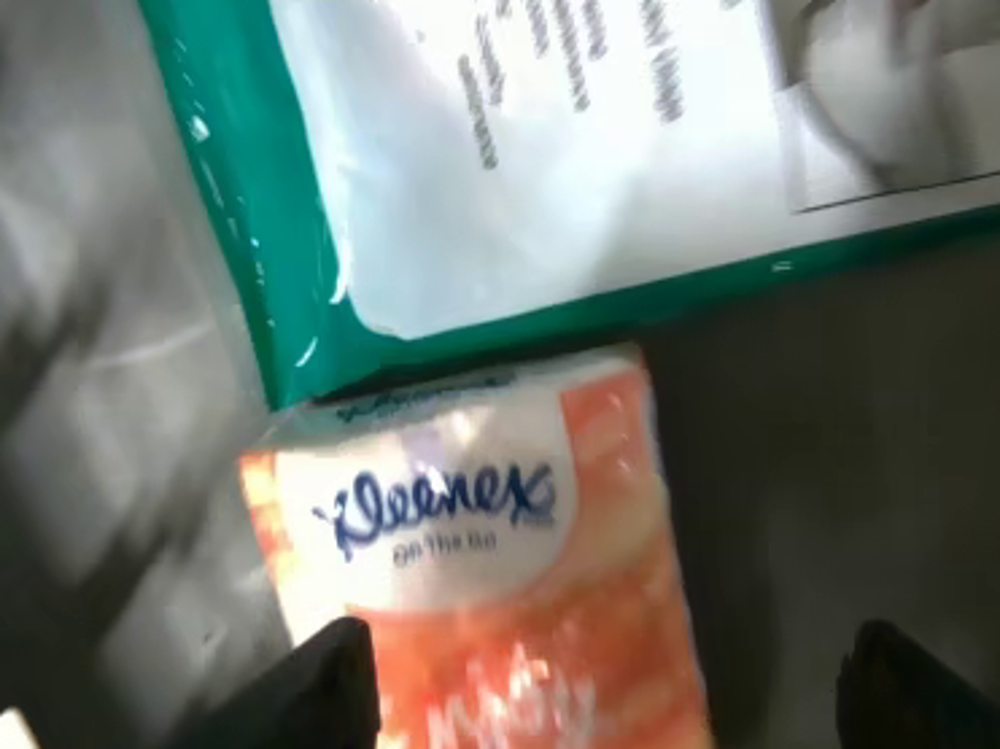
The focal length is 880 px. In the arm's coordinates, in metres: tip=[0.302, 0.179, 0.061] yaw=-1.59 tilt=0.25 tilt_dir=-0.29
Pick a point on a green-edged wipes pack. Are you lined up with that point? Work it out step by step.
Green-edged wipes pack: at (623, 90)
Going straight down, the gripper lands at: (587, 603)
Gap right in the image ≈ 0.005 m
Gap up in the image ≈ 0.063 m
Image right, in the arm's axes = (cos(yaw), sin(yaw)) = (cos(-1.59), sin(-1.59)) = (-0.019, -1.000)
Image up, in the arm's axes = (-sin(yaw), cos(yaw)) = (1.000, -0.019)
Move = gap right · image right + gap up · image up = 0.005 · (-0.019, -1.000) + 0.063 · (1.000, -0.019) = (0.063, -0.006) m
Target = tip + move = (0.302, 0.179) + (0.063, -0.006) = (0.365, 0.173) m
Length of the move = √(0.063² + (-0.006)²) = 0.063 m
Lined up (within 0.02 m)? 0.063 ≥ 0.02, so no
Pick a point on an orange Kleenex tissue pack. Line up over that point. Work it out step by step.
Orange Kleenex tissue pack: at (475, 577)
Going straight down, the gripper lands at: (587, 603)
Gap right in the image ≈ -0.014 m
Gap up in the image ≈ 0.005 m
Image right, in the arm's axes = (cos(yaw), sin(yaw)) = (cos(-1.59), sin(-1.59)) = (-0.019, -1.000)
Image up, in the arm's axes = (-sin(yaw), cos(yaw)) = (1.000, -0.019)
Move = gap right · image right + gap up · image up = -0.014 · (-0.019, -1.000) + 0.005 · (1.000, -0.019) = (0.005, 0.014) m
Target = tip + move = (0.302, 0.179) + (0.005, 0.014) = (0.307, 0.193) m
Length of the move = √(0.005² + 0.014²) = 0.015 m
Already lined up (within 0.02 m)? 0.015 < 0.02, so yes
